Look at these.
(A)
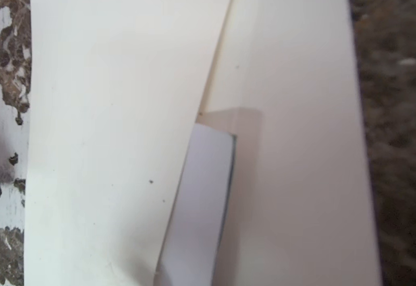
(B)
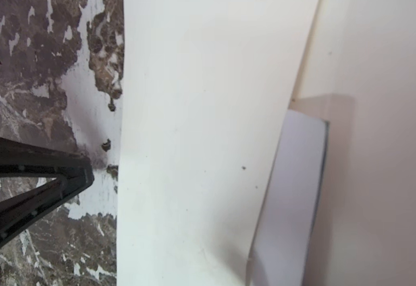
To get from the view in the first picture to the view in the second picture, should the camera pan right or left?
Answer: left
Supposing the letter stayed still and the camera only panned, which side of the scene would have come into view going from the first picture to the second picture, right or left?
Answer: left
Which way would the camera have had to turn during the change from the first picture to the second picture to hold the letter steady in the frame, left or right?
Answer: right
